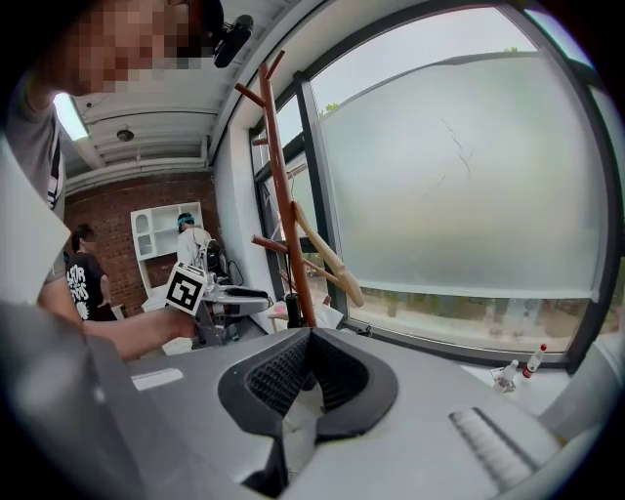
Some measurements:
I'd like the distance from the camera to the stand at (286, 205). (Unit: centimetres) 32.3 centimetres
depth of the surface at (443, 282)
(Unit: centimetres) 61.4 centimetres
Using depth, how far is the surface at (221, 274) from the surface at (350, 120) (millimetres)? 1811 millimetres
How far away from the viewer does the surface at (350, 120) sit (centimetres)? 75.1 centimetres
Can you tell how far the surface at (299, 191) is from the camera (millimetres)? 1250 millimetres
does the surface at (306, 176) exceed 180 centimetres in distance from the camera nope
